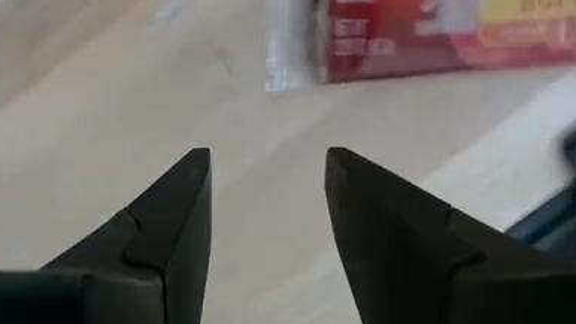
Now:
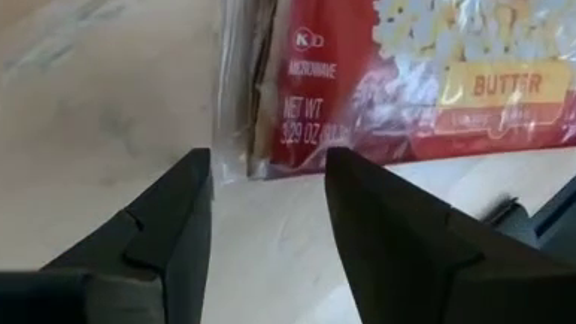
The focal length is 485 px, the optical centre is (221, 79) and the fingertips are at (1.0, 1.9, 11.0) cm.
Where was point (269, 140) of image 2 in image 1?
[326, 54]
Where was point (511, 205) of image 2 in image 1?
out of view
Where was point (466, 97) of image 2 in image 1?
[514, 12]
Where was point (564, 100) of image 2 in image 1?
out of view
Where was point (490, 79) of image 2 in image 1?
out of view
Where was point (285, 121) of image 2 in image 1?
[338, 39]
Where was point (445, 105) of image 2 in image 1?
[490, 20]
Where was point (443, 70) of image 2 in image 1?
out of view
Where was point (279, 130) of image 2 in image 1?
[333, 46]
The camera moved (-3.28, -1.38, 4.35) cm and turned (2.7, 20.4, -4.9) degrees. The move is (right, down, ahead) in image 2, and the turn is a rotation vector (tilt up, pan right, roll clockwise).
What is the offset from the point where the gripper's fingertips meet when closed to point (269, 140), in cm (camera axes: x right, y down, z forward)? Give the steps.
In image 1: (326, 54)
Lens distortion: small
Without the rotation = (326, 54) rotated by (-2.7, -20.4, 4.9) degrees = (152, 79)
Shift in x = 152 - 269 = -117 px
Pixels from centre = 152 - 221 = -69 px
Depth = (focal length × move right - pixels from centre × move ahead) / shift = (485 × (-3.28) - (-69) × 4.35) / (-117) = (-1590.8 - (-300.15)) / (-117) = -1290.65 / (-117) = 11.0 cm
Right of the camera = (x - centre x) × depth / focal length = (269 - 221) × 11.0 / 485 = 1.1 cm
Down from the camera = (y - centre y) × depth / focal length = (140 - 79) × 11.0 / 485 = 1.4 cm
Offset = (right, down, depth) - fingertips = (1.1, 1.4, 11.0) - (1.0, 1.9, 11.0) = (0.1, -0.5, 0.0) cm
Between the fingers? yes
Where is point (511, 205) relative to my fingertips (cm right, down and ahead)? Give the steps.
In image 1: out of view, so can't triangulate
Estimated depth ≈ 18.0 cm
Right of the camera = (x - centre x) × depth / focal length = (511 - 221) × 18.0 / 485 = 10.8 cm
Down from the camera = (y - centre y) × depth / focal length = (205 - 79) × 18.0 / 485 = 4.7 cm
Offset = (right, down, depth) - fingertips = (10.8, 4.7, 18.0) - (1.0, 1.9, 11.0) = (9.8, 2.8, 7.0) cm
Between the fingers? no
